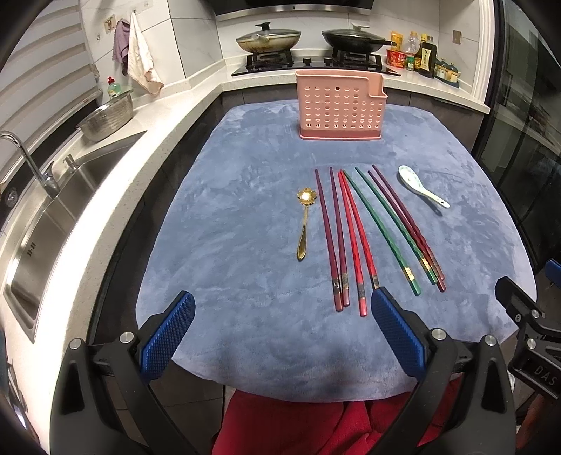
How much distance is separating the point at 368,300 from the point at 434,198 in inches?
7.87

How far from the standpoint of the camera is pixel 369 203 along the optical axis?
311 mm

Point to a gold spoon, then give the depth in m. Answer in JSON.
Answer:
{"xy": [304, 224], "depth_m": 0.300}

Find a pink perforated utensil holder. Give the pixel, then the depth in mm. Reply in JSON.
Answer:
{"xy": [339, 104], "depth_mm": 362}

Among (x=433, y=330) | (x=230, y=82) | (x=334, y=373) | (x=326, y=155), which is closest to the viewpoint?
(x=433, y=330)

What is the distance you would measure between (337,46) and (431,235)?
39.85 inches

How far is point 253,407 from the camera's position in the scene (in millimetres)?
204

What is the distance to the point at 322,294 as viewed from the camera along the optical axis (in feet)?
0.783

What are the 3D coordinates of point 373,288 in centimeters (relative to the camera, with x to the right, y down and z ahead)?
(10.9, 7.2, 23.1)

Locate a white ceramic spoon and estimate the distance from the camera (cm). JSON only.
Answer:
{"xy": [420, 185], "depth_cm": 31.2}

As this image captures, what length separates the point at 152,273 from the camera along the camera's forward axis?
277mm

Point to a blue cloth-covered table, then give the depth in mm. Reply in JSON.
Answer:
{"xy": [228, 245], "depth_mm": 292}

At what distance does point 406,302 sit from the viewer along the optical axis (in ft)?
0.704

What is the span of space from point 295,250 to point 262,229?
0.057 m

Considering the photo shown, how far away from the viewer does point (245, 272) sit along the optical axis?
265mm

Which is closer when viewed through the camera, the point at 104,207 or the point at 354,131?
the point at 104,207

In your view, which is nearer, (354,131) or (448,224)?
(448,224)

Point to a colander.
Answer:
[108, 117]

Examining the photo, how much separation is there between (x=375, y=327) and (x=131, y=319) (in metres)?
0.385

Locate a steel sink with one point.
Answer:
(46, 224)

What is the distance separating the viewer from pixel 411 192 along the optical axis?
0.320 m

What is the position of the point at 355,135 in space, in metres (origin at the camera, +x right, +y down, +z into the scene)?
(0.160, -0.199, 0.418)

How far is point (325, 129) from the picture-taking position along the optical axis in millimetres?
412
